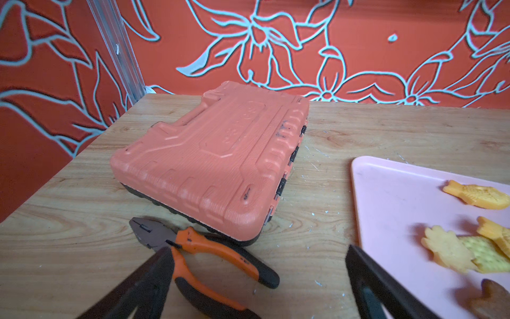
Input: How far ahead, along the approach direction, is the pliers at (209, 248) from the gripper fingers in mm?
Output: 55
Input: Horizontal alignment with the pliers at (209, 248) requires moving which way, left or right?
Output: left
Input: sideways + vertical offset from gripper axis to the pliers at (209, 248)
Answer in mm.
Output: left 48 and down 68
